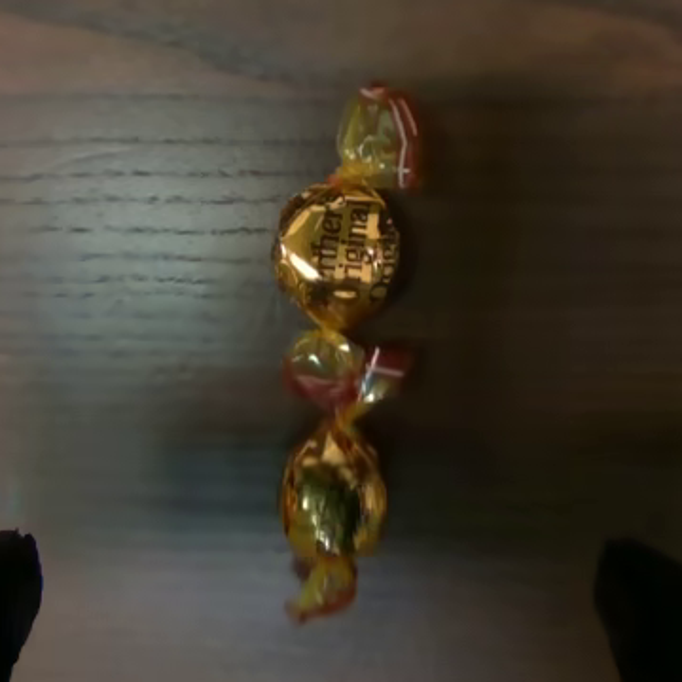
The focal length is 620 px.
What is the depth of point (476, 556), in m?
0.130
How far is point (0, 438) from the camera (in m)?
0.129
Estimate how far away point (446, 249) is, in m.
0.119
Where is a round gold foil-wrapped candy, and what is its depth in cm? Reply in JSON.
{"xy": [338, 237], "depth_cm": 10.4}
